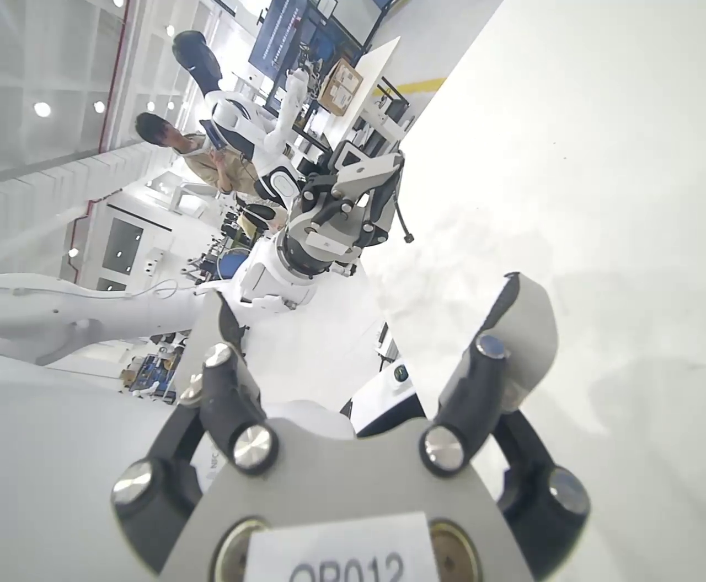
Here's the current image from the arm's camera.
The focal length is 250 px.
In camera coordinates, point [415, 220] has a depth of 42 cm.
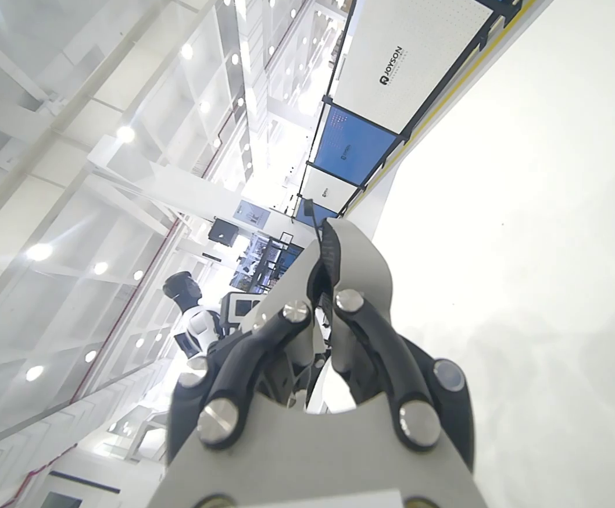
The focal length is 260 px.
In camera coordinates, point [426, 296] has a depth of 31 cm.
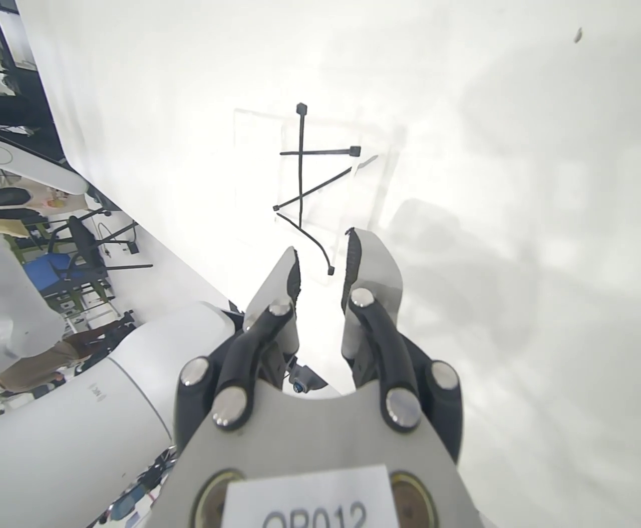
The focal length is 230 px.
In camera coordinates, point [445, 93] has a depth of 11 cm.
